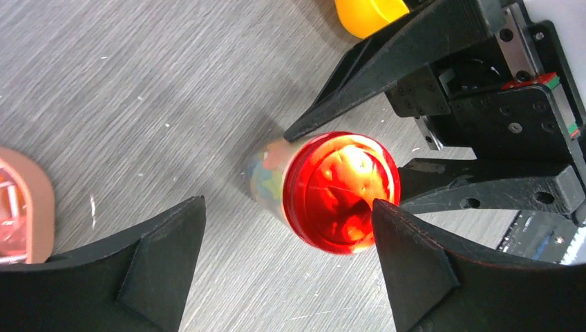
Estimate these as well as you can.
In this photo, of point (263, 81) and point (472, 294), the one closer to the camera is point (472, 294).
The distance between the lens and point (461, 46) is 0.12 meters.
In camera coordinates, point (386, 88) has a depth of 0.15 meters.
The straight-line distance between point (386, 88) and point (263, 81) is 0.13 meters.
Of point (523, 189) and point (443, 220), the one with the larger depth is point (443, 220).
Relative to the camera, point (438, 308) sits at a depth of 0.08 meters.
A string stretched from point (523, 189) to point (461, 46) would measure 0.08 meters.
